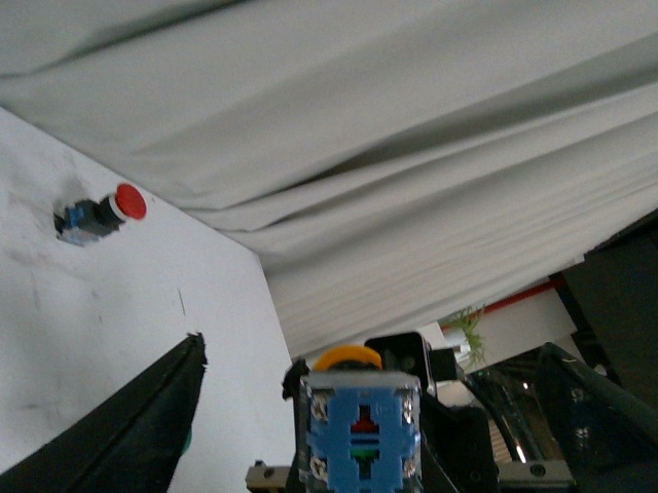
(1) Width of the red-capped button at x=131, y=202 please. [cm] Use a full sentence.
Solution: To fit around the red-capped button at x=131, y=202, the fingers should spread 3.4 centimetres.
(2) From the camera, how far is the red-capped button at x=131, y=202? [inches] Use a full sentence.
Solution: Measured from the camera, the red-capped button at x=131, y=202 is 15.2 inches away.
